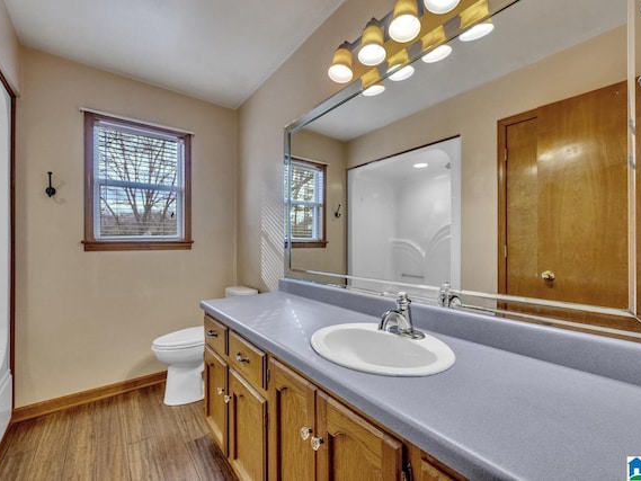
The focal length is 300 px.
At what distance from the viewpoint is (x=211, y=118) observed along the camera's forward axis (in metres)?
2.76

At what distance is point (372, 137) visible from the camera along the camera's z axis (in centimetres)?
153

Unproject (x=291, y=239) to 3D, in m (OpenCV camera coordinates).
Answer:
(-0.20, -0.01, 2.07)

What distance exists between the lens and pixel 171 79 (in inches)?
94.1

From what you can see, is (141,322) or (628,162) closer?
(628,162)

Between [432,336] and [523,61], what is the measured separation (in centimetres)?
96

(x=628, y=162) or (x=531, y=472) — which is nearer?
(x=531, y=472)

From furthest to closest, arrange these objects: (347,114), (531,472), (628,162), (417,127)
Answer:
(347,114), (417,127), (628,162), (531,472)

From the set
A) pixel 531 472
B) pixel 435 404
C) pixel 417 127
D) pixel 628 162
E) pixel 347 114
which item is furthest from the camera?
pixel 347 114

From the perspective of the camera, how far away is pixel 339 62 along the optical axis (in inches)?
59.8

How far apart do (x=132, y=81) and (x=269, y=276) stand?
1856mm

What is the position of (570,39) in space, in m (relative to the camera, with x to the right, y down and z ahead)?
(0.72, -0.58, 0.84)

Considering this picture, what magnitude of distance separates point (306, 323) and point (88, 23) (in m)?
2.14

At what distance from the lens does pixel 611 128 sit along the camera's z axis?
2.54 ft

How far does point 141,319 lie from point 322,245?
5.43 feet

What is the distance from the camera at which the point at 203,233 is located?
271cm

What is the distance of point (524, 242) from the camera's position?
0.96m

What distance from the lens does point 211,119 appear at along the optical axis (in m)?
2.76

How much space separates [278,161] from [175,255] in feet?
3.98

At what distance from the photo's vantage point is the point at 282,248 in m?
2.17

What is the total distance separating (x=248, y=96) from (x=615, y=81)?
2.48 meters

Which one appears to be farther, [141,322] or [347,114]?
[141,322]

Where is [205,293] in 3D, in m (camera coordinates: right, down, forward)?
(-1.02, 0.47, 2.72)
